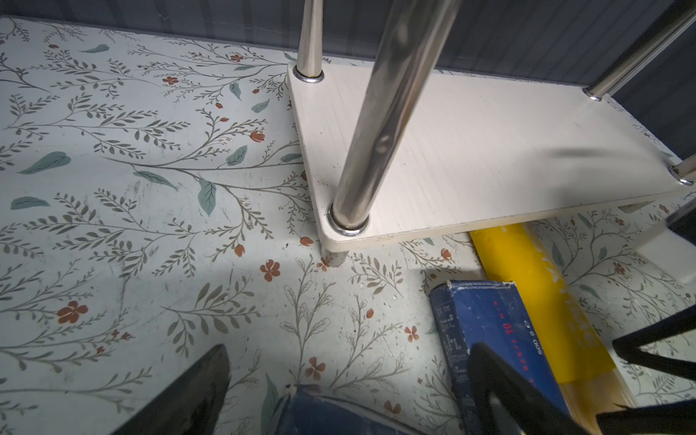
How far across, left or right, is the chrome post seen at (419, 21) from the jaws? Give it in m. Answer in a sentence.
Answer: It comes to 0.023 meters right.
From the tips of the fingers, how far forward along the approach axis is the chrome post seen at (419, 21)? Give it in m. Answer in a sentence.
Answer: I'd say 0.030 meters.
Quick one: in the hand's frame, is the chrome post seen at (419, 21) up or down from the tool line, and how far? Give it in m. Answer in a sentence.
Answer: I'd say 0.104 meters up.
